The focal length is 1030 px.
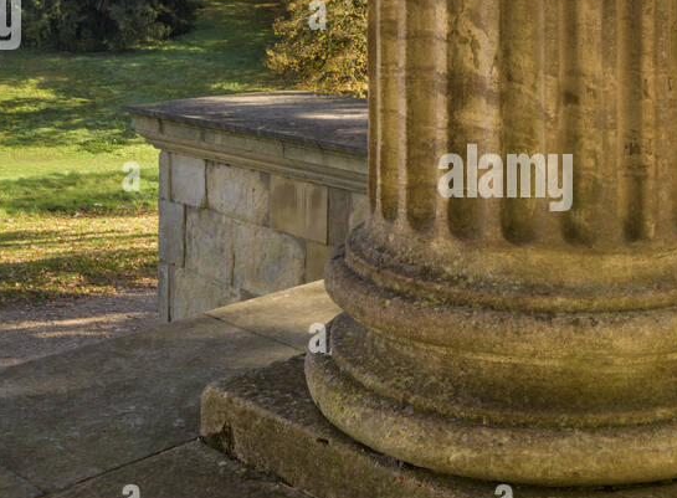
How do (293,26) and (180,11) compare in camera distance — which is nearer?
(293,26)

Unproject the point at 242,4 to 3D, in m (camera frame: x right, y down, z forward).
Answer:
(-4.84, -12.76, 55.19)

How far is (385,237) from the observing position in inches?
131

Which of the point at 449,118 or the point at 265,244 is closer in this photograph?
the point at 449,118

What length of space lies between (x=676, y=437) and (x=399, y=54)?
1.38 metres

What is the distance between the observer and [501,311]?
291 centimetres

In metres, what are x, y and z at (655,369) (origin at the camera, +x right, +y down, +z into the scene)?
(0.92, 0.35, 2.90)

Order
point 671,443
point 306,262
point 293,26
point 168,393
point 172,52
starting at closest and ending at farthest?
point 671,443, point 168,393, point 306,262, point 293,26, point 172,52

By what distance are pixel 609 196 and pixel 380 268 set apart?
77 cm

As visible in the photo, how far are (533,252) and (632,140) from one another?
425mm

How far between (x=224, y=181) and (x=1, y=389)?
5.96 meters

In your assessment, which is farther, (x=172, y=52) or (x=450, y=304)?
(x=172, y=52)

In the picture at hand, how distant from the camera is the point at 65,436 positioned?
12.7 ft

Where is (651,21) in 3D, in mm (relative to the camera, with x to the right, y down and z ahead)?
(871, -637, 2787)

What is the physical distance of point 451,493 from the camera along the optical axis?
2.86 m

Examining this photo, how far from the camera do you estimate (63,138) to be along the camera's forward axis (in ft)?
127

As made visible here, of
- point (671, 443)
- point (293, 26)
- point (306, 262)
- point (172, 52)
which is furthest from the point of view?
point (172, 52)

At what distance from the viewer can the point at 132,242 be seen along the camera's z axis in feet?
77.0

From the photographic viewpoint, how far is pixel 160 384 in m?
4.35

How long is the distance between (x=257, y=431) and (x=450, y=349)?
0.82 meters

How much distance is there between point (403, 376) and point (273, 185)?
6468 mm

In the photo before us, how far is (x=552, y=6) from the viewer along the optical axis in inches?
110

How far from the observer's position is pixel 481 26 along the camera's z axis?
9.46ft
